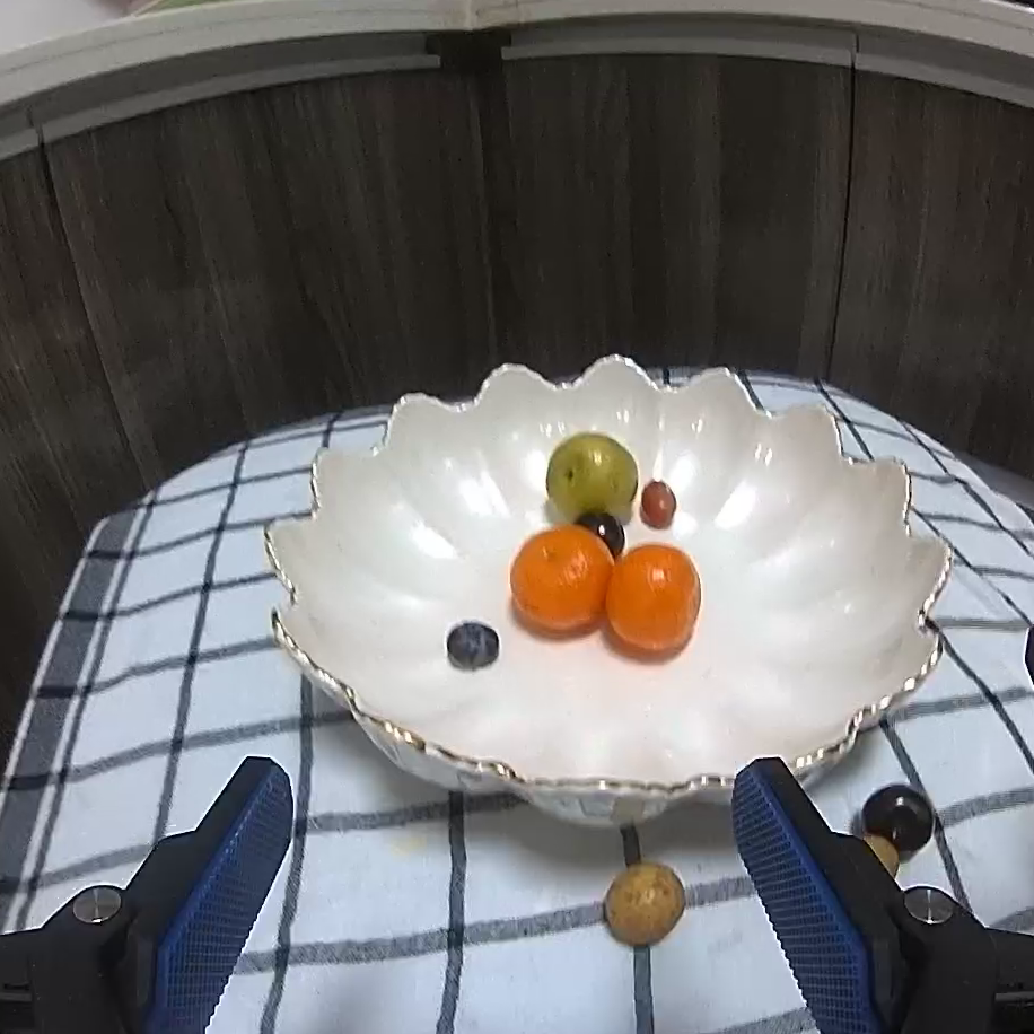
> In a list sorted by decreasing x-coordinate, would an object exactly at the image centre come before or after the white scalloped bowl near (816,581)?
After.
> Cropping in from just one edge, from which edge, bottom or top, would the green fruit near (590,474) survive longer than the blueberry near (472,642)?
Bottom.
